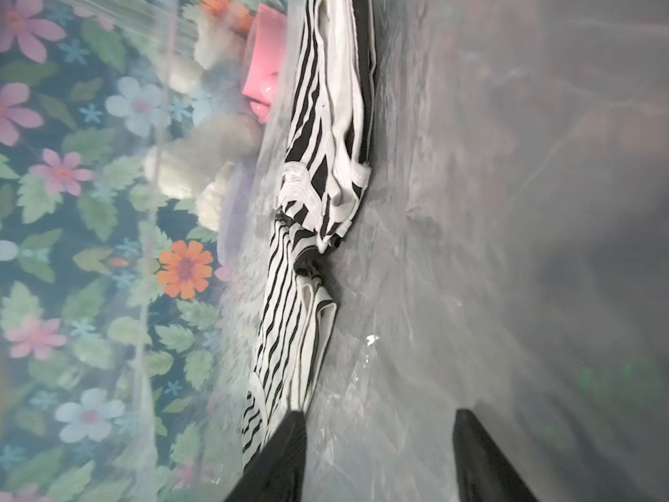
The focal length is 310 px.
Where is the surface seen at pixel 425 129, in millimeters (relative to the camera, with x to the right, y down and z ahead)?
(46, -57, 154)

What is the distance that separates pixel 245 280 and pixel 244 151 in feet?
0.60

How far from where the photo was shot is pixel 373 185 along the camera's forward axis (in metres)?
0.19

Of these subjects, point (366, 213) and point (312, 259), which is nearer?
point (366, 213)

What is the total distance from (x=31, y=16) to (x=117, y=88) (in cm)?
12.2

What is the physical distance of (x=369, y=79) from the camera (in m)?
0.20

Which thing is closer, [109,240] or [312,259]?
[312,259]

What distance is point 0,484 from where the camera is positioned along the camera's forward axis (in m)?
0.57

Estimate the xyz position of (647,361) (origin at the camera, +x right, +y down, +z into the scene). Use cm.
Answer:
(7.6, 2.5, 6.8)

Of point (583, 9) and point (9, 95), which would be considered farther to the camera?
point (9, 95)

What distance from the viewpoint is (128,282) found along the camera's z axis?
0.61 m

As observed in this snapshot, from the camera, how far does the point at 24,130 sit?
0.53 metres

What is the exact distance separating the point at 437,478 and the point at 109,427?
2.309ft

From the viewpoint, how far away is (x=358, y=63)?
7.74 inches

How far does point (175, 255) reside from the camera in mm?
633

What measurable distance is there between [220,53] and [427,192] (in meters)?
0.48

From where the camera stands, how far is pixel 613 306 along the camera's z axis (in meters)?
0.07
